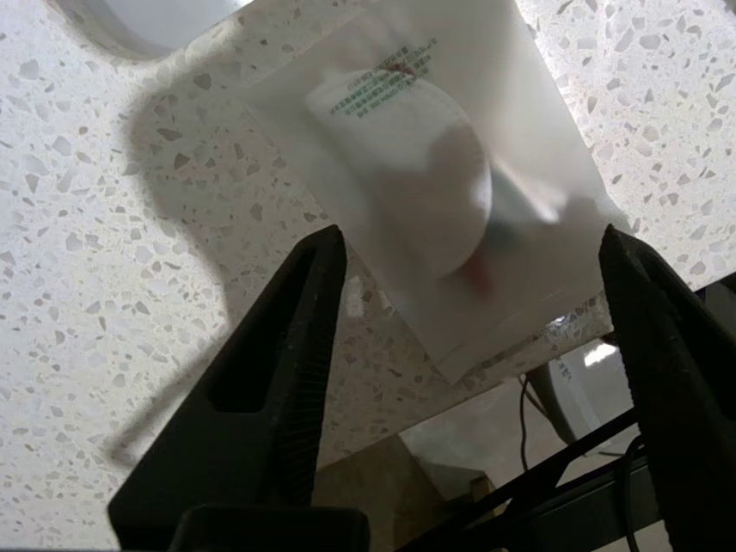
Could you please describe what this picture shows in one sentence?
A frosted translucent bag with green printing and a pale rounded item inside lies on a speckled white surface, with two black gripper fingers reaching in from below.
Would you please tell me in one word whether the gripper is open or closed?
Open
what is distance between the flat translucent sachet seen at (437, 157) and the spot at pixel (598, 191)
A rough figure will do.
45 millimeters
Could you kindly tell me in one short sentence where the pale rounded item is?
The pale rounded item is inside the frosted translucent bag.
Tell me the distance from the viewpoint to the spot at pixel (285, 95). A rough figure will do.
136 millimeters
